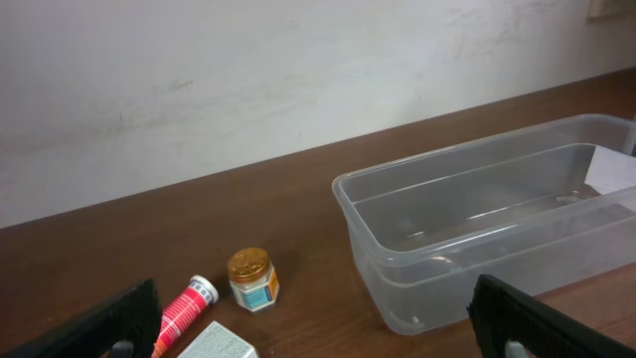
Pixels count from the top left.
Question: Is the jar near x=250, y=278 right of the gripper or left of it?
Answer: left

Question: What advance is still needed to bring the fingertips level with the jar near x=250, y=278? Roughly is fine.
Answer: 15 cm

